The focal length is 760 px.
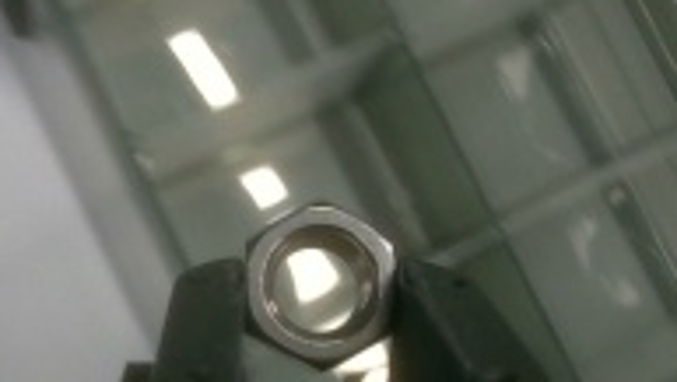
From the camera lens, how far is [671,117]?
0.228m

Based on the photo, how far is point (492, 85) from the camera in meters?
0.219

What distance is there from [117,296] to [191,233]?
0.95 inches

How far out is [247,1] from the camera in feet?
0.675

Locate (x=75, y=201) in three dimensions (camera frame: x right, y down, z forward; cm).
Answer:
(-6.6, 0.2, 18.4)

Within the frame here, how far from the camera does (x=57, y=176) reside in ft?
0.605

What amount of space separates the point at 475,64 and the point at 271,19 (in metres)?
0.057

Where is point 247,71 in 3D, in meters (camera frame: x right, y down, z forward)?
(-0.024, -0.031, 0.202)

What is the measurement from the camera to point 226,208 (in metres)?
0.192

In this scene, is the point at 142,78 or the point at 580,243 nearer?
the point at 142,78

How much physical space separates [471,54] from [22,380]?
146 mm

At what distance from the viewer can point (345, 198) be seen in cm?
20.1

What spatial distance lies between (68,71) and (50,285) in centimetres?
5.5

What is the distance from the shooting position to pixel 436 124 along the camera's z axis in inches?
6.91

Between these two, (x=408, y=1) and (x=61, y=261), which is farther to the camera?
(x=408, y=1)

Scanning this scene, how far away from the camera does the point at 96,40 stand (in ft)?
0.632

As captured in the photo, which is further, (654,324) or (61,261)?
(654,324)

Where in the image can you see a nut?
(317, 282)
